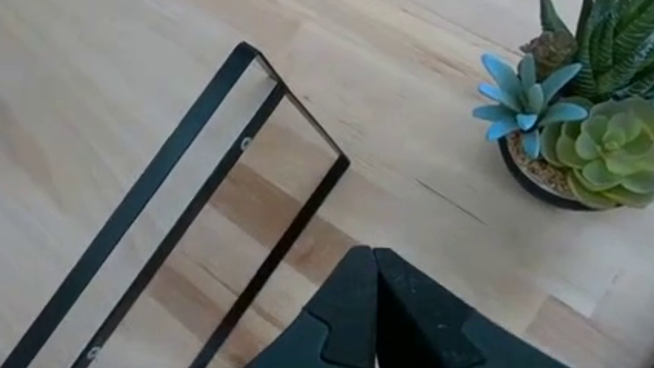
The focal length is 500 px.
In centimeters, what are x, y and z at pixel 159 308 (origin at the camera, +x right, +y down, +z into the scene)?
(-13.4, 9.9, 39.6)

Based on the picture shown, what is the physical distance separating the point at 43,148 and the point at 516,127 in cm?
26.2

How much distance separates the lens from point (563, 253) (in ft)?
1.083

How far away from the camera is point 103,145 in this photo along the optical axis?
264mm

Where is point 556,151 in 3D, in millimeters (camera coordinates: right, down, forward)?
(125, -18, 271)

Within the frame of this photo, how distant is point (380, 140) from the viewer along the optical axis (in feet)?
1.254

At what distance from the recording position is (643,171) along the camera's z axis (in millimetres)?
262

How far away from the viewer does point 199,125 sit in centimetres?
24.0

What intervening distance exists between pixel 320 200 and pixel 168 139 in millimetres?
160

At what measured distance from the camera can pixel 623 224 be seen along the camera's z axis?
325mm

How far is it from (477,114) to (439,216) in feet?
0.312

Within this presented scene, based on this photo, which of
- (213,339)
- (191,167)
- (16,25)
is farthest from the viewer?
(213,339)

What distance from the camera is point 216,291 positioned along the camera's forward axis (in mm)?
387

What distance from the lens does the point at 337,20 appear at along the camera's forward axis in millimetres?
416

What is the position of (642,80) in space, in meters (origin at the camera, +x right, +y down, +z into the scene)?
(0.166, -0.054, 0.260)

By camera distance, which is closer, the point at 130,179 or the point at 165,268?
the point at 130,179

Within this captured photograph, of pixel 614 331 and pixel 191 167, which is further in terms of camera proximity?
pixel 614 331

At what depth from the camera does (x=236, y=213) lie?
1.307 ft

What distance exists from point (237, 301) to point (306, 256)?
6.4 centimetres

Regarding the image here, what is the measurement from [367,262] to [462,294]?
10.50 inches

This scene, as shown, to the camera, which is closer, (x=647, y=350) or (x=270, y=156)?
(x=647, y=350)

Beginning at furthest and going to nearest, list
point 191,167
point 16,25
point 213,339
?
point 213,339, point 16,25, point 191,167

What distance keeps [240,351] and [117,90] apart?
8.24 inches
